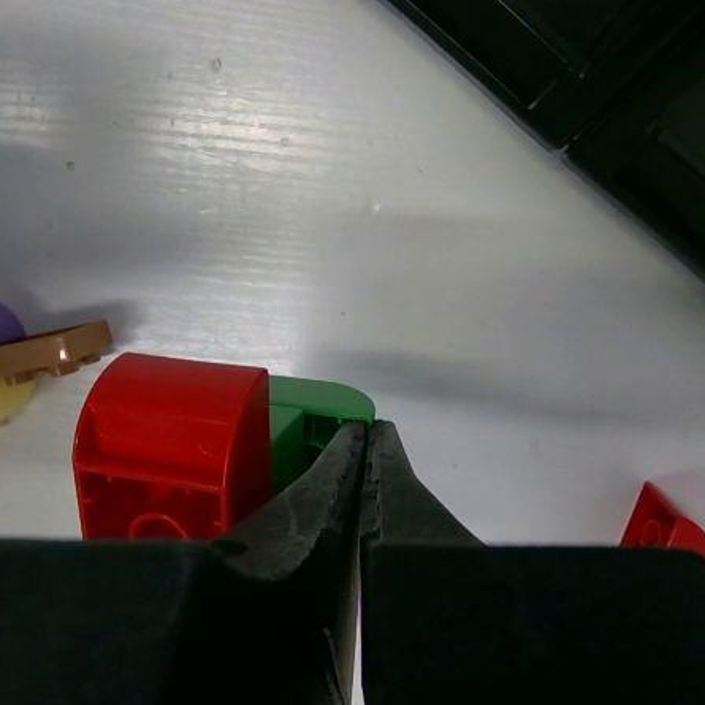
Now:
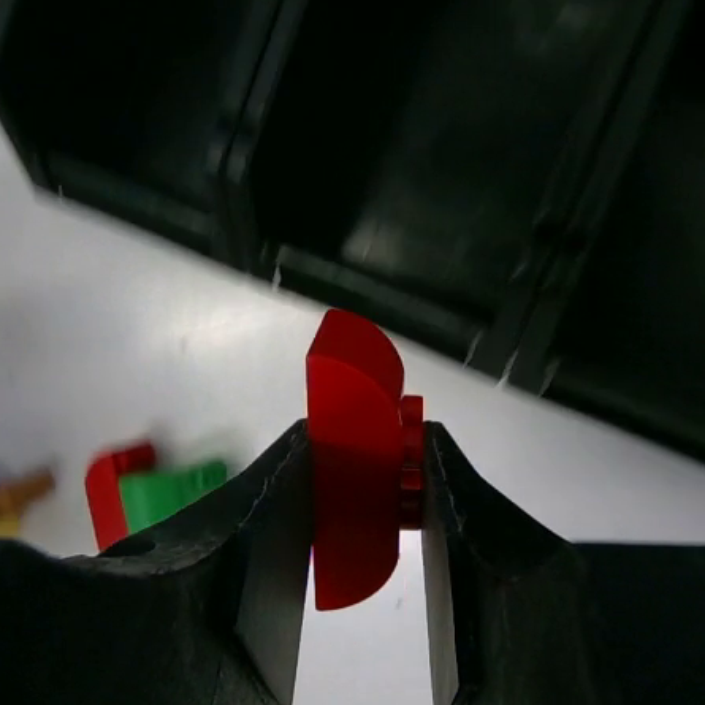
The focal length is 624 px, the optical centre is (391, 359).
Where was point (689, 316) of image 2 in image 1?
out of view
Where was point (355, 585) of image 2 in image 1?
moved
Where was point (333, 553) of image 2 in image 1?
moved
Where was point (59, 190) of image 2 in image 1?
out of view
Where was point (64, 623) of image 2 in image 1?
on the gripper
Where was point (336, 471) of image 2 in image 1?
moved
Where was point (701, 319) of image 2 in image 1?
out of view
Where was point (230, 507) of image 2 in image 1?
on the gripper
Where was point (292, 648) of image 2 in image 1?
on the gripper
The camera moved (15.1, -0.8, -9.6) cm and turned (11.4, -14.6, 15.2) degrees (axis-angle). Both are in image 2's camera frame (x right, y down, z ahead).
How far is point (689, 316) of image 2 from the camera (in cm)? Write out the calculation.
Match in image 1: out of view, so can't triangulate
Estimated depth ≈ 26.2 cm
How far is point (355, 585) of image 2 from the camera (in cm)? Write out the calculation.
Match in image 1: it moved, so can't triangulate
Estimated depth ≈ 14.5 cm
